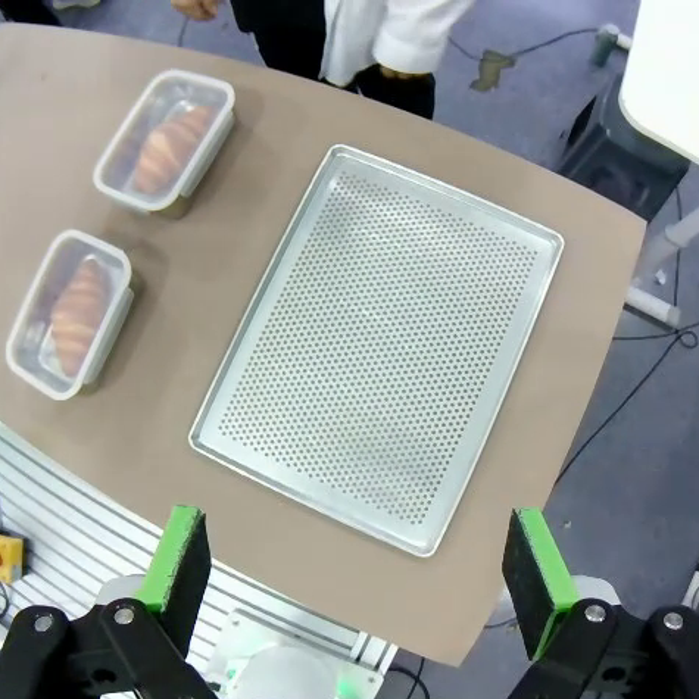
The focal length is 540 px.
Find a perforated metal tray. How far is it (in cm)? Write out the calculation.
Location: (389, 339)
Opposite edges: (307, 505), (451, 188)
Size in pixels = sqrt((451 - 307)**2 + (505 - 188)**2) = 348 px
True size ~ 40.9 cm
Depth = focal length * true size / size in pixels = 540 * 40.9 / 348 = 63.5 cm
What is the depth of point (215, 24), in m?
1.72
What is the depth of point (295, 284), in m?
0.62
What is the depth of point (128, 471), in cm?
60.3
